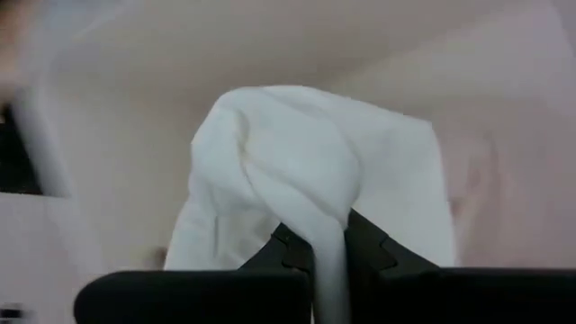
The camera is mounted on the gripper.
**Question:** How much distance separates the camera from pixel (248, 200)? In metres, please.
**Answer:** 0.098

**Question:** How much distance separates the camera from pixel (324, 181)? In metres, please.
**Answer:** 0.094

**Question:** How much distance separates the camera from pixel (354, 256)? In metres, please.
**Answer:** 0.066

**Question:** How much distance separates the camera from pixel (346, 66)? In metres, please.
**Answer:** 0.272

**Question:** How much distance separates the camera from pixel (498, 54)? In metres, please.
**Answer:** 0.274

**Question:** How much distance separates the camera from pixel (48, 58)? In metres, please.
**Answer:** 0.129

